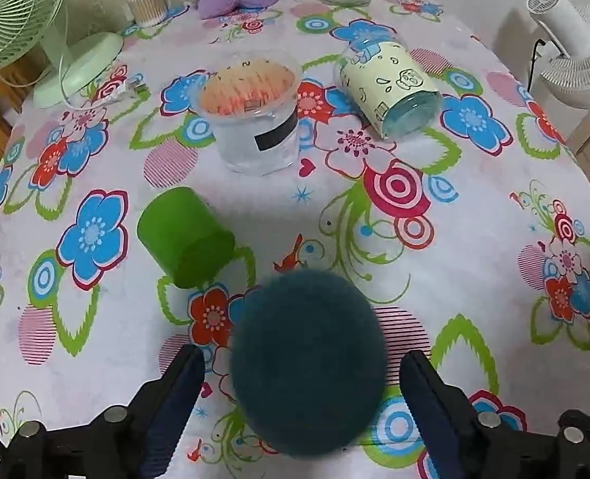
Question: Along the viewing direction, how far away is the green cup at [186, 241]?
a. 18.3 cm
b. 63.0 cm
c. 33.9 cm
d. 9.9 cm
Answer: a

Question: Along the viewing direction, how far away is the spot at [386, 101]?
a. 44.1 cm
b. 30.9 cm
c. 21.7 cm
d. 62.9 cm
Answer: c

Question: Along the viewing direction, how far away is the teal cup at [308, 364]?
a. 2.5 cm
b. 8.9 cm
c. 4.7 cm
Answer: b

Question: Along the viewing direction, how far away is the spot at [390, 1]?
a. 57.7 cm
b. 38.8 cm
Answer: b

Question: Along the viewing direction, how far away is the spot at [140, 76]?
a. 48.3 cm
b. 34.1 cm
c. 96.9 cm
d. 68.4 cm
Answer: b

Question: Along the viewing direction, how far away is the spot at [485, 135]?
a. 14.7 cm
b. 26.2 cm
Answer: b

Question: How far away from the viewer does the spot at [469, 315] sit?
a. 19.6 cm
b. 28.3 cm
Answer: a

